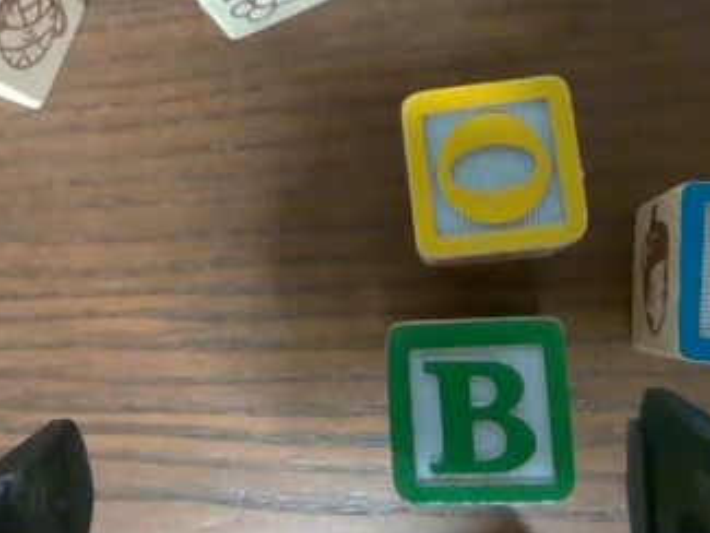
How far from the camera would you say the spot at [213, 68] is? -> approx. 163 mm
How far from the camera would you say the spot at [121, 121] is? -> approx. 166 mm
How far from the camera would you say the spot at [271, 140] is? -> approx. 160 mm
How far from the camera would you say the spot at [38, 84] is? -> approx. 163 mm
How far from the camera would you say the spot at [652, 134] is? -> approx. 150 mm
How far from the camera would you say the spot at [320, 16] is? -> approx. 161 mm
